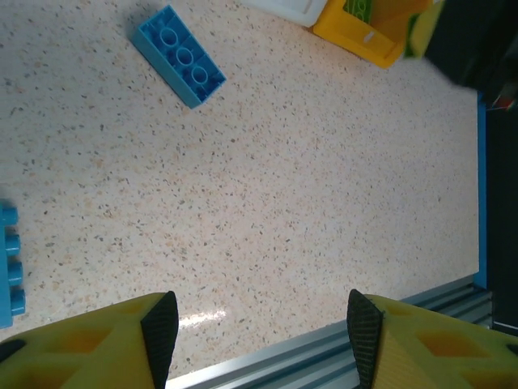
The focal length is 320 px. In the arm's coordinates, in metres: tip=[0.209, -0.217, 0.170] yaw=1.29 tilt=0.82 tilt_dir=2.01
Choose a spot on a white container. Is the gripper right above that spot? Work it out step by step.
White container: at (303, 12)
Where the gripper would land: (122, 249)
Gap right in the picture ≈ 0.139 m
Gap up in the picture ≈ 0.201 m
Picture right, in the arm's axes = (cos(yaw), sin(yaw)) = (cos(1.29), sin(1.29)) = (0.277, 0.961)
Picture up, in the arm's axes = (-sin(yaw), cos(yaw)) = (-0.961, 0.277)
Move = gap right · picture right + gap up · picture up = 0.139 · (0.277, 0.961) + 0.201 · (-0.961, 0.277) = (-0.155, 0.189) m
Target = tip + move = (0.209, -0.217) + (-0.155, 0.189) = (0.054, -0.028) m
Distance to move = √((-0.155)² + 0.189²) = 0.244 m
Lined up (within 0.02 m)? 0.244 ≥ 0.02, so no
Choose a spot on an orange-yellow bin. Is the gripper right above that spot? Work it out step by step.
Orange-yellow bin: at (378, 40)
Where the gripper would land: (122, 249)
Gap right in the picture ≈ 0.242 m
Gap up in the picture ≈ 0.205 m
Picture right, in the arm's axes = (cos(yaw), sin(yaw)) = (cos(1.29), sin(1.29)) = (0.277, 0.961)
Picture up, in the arm's axes = (-sin(yaw), cos(yaw)) = (-0.961, 0.277)
Move = gap right · picture right + gap up · picture up = 0.242 · (0.277, 0.961) + 0.205 · (-0.961, 0.277) = (-0.130, 0.289) m
Target = tip + move = (0.209, -0.217) + (-0.130, 0.289) = (0.079, 0.072) m
Distance to move = √((-0.130)² + 0.289²) = 0.317 m
Lined up (within 0.02 m)? 0.317 ≥ 0.02, so no
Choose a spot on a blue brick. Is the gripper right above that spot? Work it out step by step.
Blue brick: at (163, 38)
Where the gripper would land: (122, 249)
Gap right in the picture ≈ 0.021 m
Gap up in the picture ≈ 0.150 m
Picture right, in the arm's axes = (cos(yaw), sin(yaw)) = (cos(1.29), sin(1.29)) = (0.277, 0.961)
Picture up, in the arm's axes = (-sin(yaw), cos(yaw)) = (-0.961, 0.277)
Move = gap right · picture right + gap up · picture up = 0.021 · (0.277, 0.961) + 0.150 · (-0.961, 0.277) = (-0.138, 0.062) m
Target = tip + move = (0.209, -0.217) + (-0.138, 0.062) = (0.071, -0.155) m
Distance to move = √((-0.138)² + 0.062²) = 0.151 m
Lined up (within 0.02 m)? 0.151 ≥ 0.02, so no
